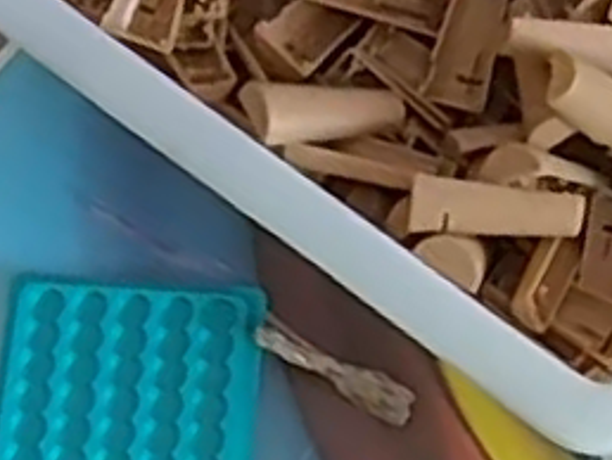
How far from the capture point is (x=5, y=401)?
497mm

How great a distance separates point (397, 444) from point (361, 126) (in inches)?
5.01

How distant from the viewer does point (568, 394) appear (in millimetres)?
384

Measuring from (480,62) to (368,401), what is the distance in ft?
0.431

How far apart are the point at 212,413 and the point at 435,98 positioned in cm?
14.3

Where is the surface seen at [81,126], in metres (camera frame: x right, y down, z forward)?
(-0.086, -0.039, 0.540)

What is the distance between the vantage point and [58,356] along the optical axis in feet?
1.646

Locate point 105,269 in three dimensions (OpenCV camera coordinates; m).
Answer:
(-0.075, 0.015, 0.526)

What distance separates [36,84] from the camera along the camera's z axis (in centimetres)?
54.4

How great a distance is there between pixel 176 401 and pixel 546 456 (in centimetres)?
13.4

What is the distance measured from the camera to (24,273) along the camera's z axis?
0.517 m

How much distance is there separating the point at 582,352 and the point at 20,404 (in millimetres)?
207

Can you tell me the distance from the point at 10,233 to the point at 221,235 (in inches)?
3.12

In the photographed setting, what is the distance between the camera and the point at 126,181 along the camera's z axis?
1.756 ft

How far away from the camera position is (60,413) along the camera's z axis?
495 mm

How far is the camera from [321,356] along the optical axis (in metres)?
0.485

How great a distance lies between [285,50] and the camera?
0.431 meters

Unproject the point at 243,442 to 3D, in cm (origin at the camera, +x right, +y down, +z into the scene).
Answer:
(-2.2, 7.5, 48.7)
